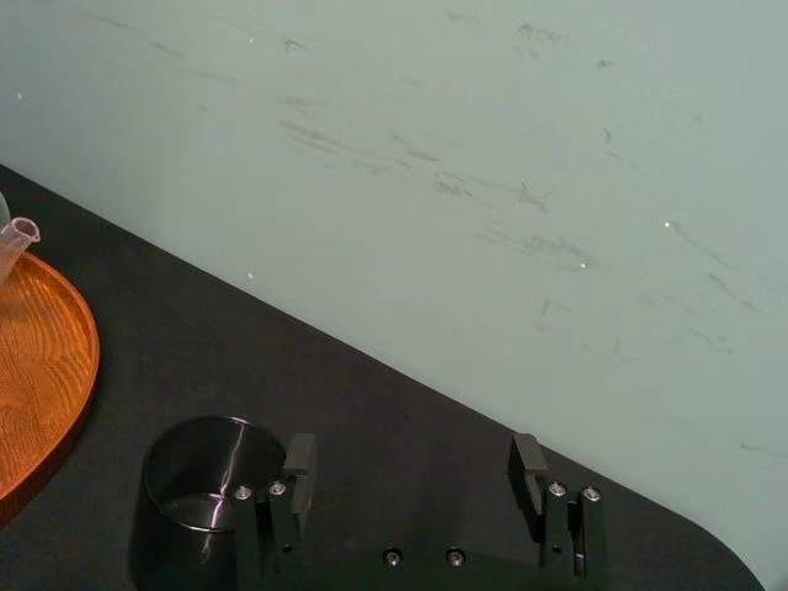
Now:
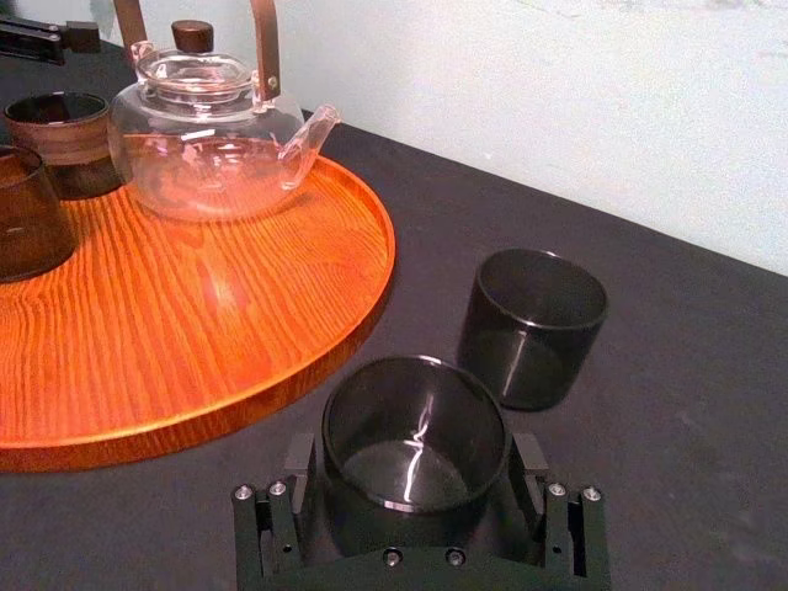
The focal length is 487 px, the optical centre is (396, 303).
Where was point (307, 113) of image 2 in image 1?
[53, 198]
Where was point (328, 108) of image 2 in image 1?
[23, 224]
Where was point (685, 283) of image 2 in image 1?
[409, 430]
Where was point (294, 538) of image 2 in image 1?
on the gripper
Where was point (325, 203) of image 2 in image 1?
[27, 320]
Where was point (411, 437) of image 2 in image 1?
out of view
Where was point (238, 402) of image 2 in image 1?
out of view
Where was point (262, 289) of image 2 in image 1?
out of view
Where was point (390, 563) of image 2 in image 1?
on the gripper
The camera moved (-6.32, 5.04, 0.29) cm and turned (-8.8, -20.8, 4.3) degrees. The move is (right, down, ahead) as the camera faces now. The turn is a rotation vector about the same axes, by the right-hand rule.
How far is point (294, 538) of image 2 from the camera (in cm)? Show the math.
Match in image 1: it moves with the camera, so can't triangulate
Depth ≈ 14.1 cm
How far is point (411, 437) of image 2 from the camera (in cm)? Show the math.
Match in image 1: out of view, so can't triangulate
Depth ≈ 20.7 cm
